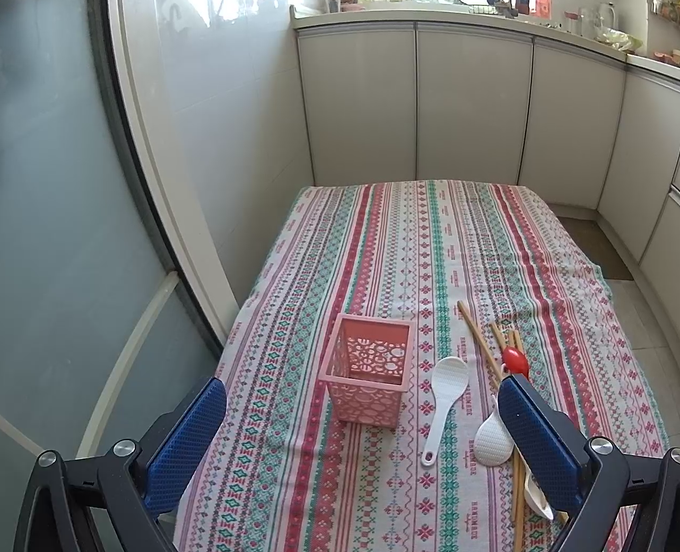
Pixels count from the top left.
> Is the surface at [201, 515] more in the foreground than the surface at [281, 287]? True or false?
true
> How far into the scene is the surface at [144, 273], counting from the camera in centimeters? Roughly is fine.
32
> how far is it the surface at [425, 6] to the surface at [146, 222]
Measure in centimeters. Roughly is fine.
159
> what's the gap in depth from the surface at [146, 222] to the surface at [469, 185]
Measure in centimeters. Roughly is fine.
41
> Under 11 centimeters from the camera, the surface at [227, 519]? True or false?
false
